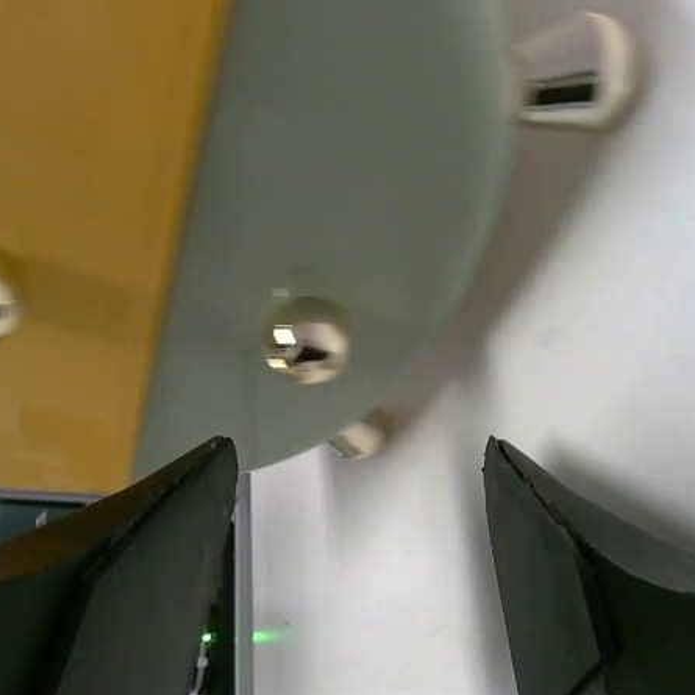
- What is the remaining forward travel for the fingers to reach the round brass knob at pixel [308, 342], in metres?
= 0.027
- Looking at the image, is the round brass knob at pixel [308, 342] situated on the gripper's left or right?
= left
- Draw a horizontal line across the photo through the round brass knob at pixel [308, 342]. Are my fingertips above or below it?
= below
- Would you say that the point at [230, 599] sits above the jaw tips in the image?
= no
